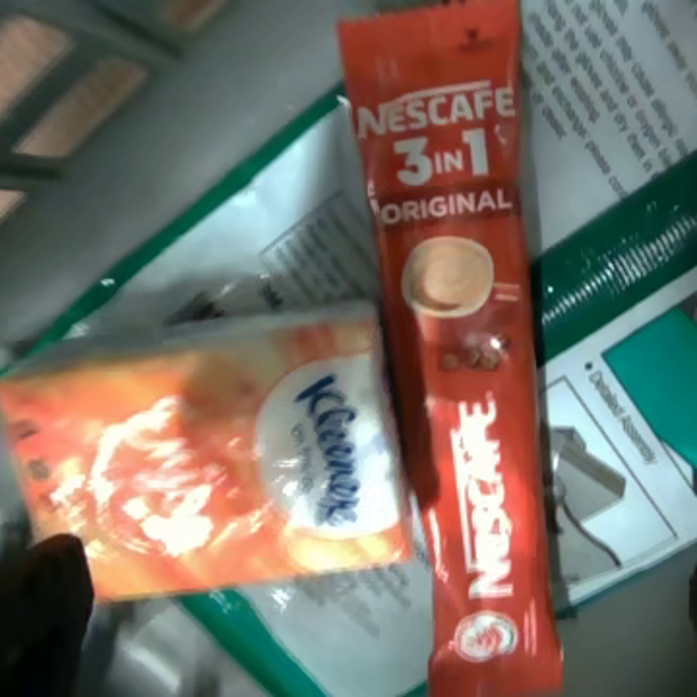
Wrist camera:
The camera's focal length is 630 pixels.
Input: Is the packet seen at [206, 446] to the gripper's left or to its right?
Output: Should be left.
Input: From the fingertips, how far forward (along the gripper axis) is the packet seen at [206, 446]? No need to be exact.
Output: Approximately 3 cm.
